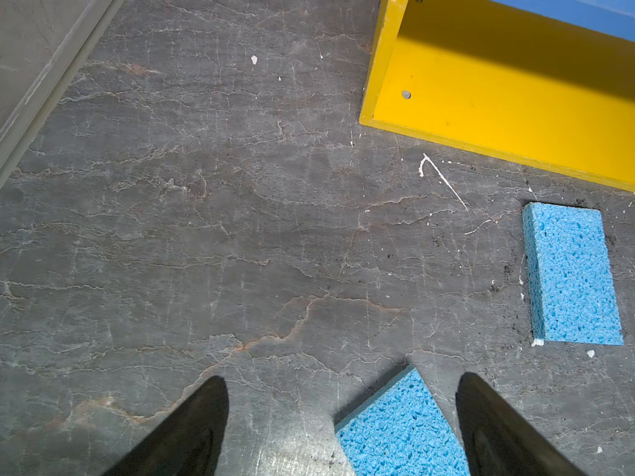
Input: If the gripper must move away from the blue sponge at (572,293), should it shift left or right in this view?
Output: Left.
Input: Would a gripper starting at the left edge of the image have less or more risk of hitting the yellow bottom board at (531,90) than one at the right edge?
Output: Less.
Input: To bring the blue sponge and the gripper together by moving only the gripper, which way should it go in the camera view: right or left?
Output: Right.
